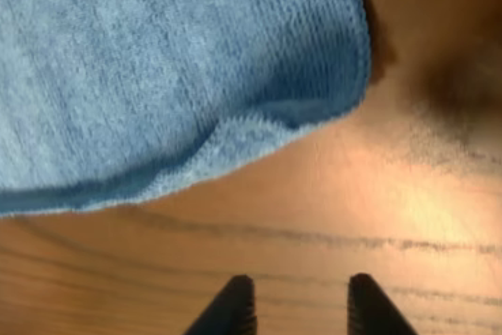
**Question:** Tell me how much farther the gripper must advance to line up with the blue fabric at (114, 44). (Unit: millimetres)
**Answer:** Approximately 81 millimeters.

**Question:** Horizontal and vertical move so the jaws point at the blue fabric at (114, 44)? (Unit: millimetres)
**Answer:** That's 63 millimeters left and 40 millimeters up.

